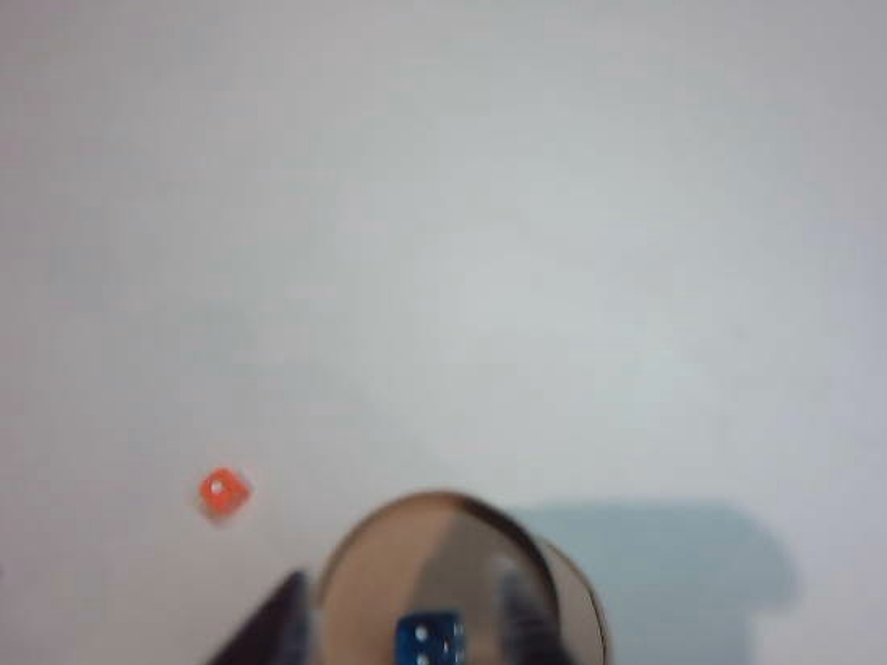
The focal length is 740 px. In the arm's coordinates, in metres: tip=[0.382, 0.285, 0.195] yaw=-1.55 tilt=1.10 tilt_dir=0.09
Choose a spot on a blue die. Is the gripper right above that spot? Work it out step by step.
Blue die: at (430, 638)
Spot straight below the gripper: (470, 630)
Gap right in the image ~ -0.008 m
Gap up in the image ~ -0.001 m
Image right, in the arm's axes = (cos(yaw), sin(yaw)) = (cos(-1.55), sin(-1.55)) = (0.021, -1.000)
Image up, in the arm's axes = (-sin(yaw), cos(yaw)) = (1.000, 0.021)
Move = gap right * image right + gap up * image up = -0.008 * (0.021, -1.000) + (-0.001) * (1.000, 0.021) = (-0.001, 0.008) m
New position = tip + move = (0.382, 0.285) + (-0.001, 0.008) = (0.381, 0.293) m
Distance to move = sqrt((-0.001)**2 + 0.008**2) = 0.008 m
Lined up (within 0.02 m)? 0.008 < 0.02, so yes
